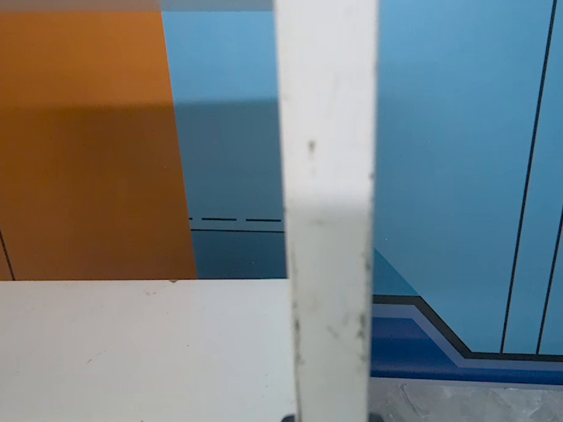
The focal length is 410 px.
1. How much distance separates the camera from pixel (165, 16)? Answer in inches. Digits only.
14.2
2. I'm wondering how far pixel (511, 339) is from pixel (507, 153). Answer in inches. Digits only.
7.5
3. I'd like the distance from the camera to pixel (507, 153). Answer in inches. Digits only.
13.4
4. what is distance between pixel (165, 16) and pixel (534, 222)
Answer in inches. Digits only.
14.6
